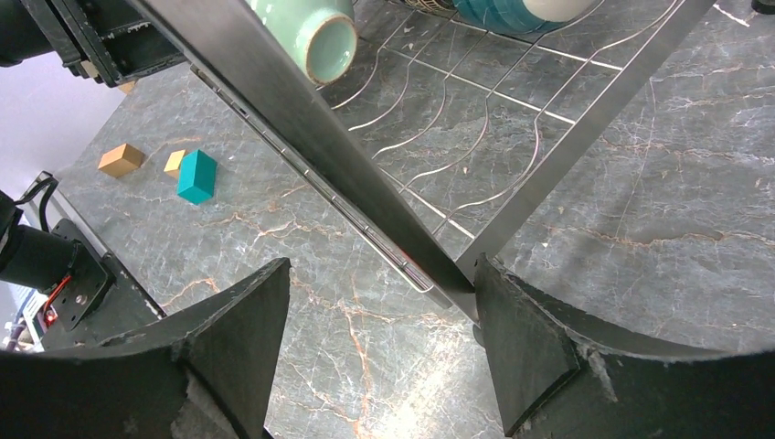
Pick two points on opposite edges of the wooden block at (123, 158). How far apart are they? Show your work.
True size ≈ 5.8 cm
Endpoints: (101, 170), (140, 151)
Size in the image = √((140 − 101)² + (170 − 151)²) = 43 px
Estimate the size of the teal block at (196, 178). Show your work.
True size ≈ 5.6 cm
Endpoints: (194, 203), (200, 151)
Size in the image = √((200 − 194)² + (203 − 151)²) = 52 px
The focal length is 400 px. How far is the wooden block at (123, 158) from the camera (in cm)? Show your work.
Distance from the camera = focal length × true size / size in the image = 400 × 5.8 / 43 = 54.0 cm
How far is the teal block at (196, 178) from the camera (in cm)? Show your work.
Distance from the camera = focal length × true size / size in the image = 400 × 5.6 / 52 = 43.1 cm
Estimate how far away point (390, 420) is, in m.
0.23
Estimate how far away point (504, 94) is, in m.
0.30
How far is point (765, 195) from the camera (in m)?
0.20
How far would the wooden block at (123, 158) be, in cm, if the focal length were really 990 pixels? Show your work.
Distance from the camera = focal length × true size / size in the image = 990 × 5.8 / 43 = 133.5 cm
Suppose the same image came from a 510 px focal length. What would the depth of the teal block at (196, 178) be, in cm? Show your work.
Distance from the camera = focal length × true size / size in the image = 510 × 5.6 / 52 = 54.9 cm
